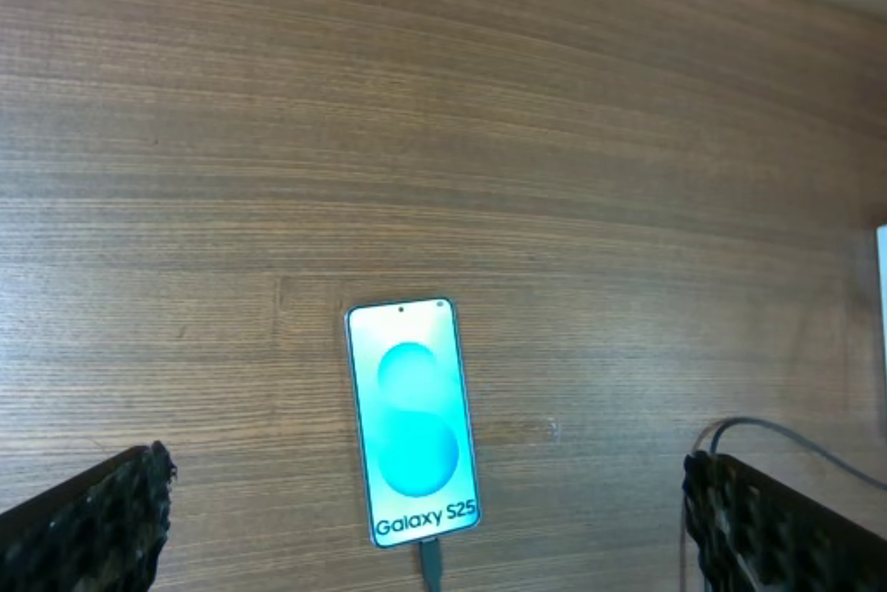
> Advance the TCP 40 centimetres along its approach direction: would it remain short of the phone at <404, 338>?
No.
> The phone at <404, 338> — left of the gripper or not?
Yes.
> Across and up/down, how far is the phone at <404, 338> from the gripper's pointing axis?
2.0 centimetres to the left, 11.4 centimetres down.
